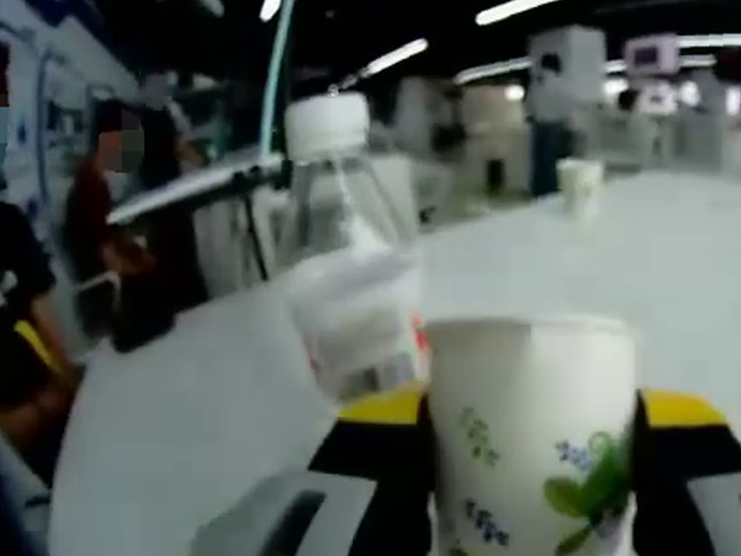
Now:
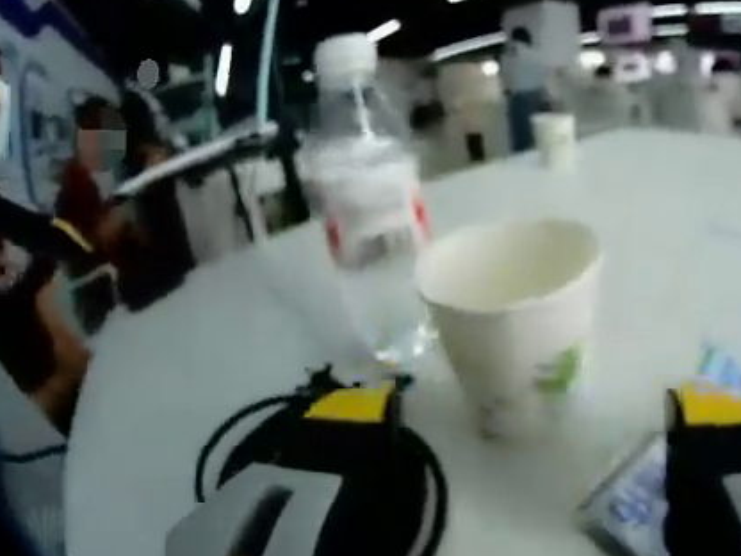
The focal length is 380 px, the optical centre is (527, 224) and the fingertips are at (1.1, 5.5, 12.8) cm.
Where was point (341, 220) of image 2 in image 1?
[319, 346]
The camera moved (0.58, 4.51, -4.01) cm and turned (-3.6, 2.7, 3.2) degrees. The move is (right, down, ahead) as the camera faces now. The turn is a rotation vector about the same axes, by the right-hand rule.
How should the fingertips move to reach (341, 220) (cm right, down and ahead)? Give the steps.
Match in image 1: (319, 346)
Lens distortion: too large to triangulate
Depth by eye ≈ 16.4 cm
Right of the camera ≈ -8.8 cm
Down from the camera ≈ -0.2 cm
Offset = (right, down, depth) - fingertips = (-8.8, -0.2, 16.4) - (1.1, 5.5, 12.8) = (-9.9, -5.7, 3.6) cm
Between the fingers? no
